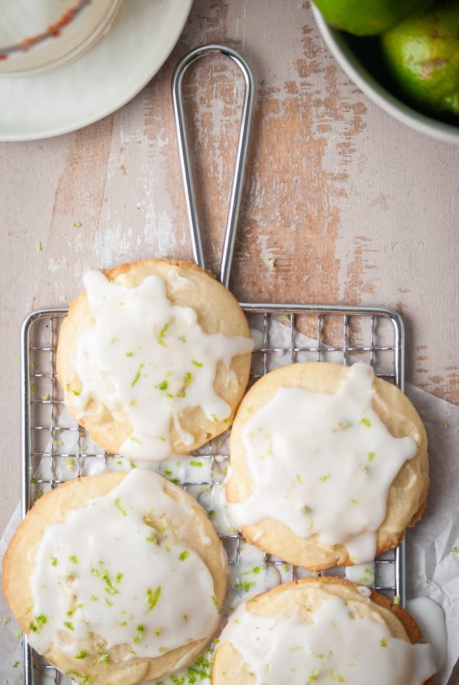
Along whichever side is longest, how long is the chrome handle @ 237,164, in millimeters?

90

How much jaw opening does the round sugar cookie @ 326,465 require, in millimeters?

73

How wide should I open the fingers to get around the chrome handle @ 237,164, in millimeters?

25

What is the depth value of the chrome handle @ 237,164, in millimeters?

365

